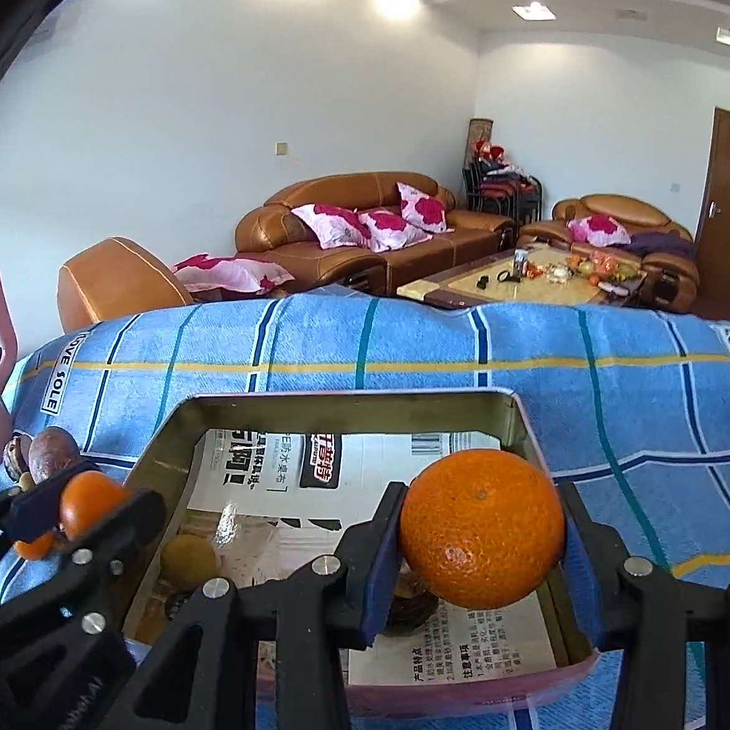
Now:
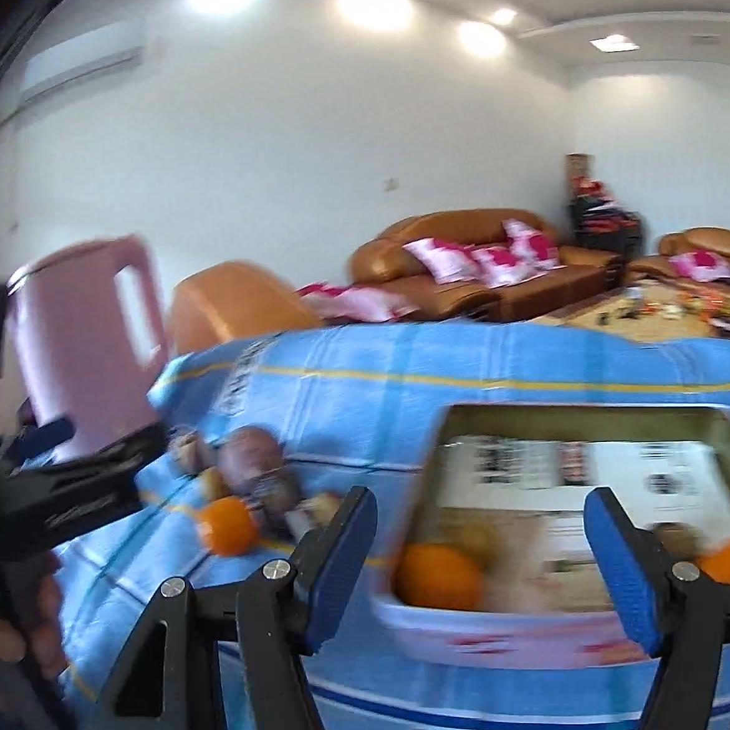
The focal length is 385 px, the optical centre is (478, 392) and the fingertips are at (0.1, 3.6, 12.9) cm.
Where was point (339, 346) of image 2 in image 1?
[131, 335]
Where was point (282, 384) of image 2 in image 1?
[87, 380]
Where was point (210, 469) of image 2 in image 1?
[24, 474]
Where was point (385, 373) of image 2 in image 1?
[164, 362]
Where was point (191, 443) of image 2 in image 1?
[16, 447]
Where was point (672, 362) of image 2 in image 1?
[473, 334]
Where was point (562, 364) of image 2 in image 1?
[336, 341]
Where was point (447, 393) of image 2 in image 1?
[217, 380]
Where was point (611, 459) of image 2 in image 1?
[374, 456]
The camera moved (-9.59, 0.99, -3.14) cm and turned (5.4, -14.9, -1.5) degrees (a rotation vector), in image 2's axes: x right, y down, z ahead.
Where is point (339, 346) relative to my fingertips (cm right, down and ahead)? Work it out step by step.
Same point in image 1: (131, 335)
Lens distortion: too large to triangulate
Depth by eye ~ 32.0 cm
Right of the camera ~ -12.2 cm
Down from the camera ~ -4.1 cm
Offset = (right, down, depth) - fingertips = (-12.2, -4.1, 32.0) - (0.1, 3.6, 12.9) = (-12.3, -7.7, 19.1) cm
Is that point where the fingertips would close? no
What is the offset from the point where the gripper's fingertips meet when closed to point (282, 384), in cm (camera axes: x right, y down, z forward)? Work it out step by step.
Same point in image 1: (87, 380)
Lens distortion: too large to triangulate
Depth by eye ~ 30.2 cm
Right of the camera ~ -17.0 cm
Down from the camera ~ -0.7 cm
Offset = (right, down, depth) - fingertips = (-17.0, -0.7, 30.2) - (0.1, 3.6, 12.9) = (-17.1, -4.3, 17.3) cm
Is that point where the fingertips would close? no
